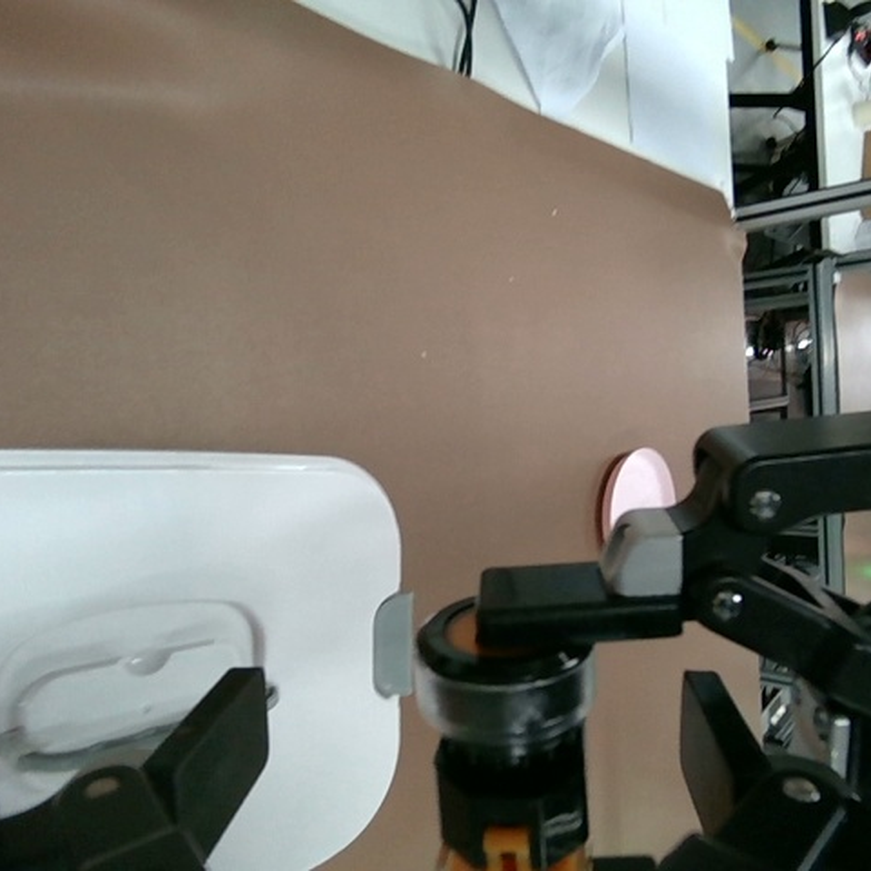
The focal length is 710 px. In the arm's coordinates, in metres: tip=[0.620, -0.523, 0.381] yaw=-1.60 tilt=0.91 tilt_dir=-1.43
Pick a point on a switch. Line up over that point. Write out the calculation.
Switch: at (498, 699)
Spot straight below the gripper: (83, 605)
Gap right in the picture ≈ 0.012 m
Gap up in the picture ≈ -0.002 m
Picture right, in the arm's axes = (cos(yaw), sin(yaw)) = (cos(-1.60), sin(-1.60)) = (-0.029, -1.000)
Picture up, in the arm's axes = (-sin(yaw), cos(yaw)) = (1.000, -0.029)
Move = gap right × picture right + gap up × picture up = 0.012 × (-0.029, -1.000) + (-0.002) × (1.000, -0.029) = (-0.002, -0.012) m
Target = tip + move = (0.620, -0.523) + (-0.002, -0.012) = (0.618, -0.535) m
Length of the move = √((-0.002)² + (-0.012)²) = 0.012 m
Lined up before the move (within 0.02 m)? 0.012 < 0.02, so yes
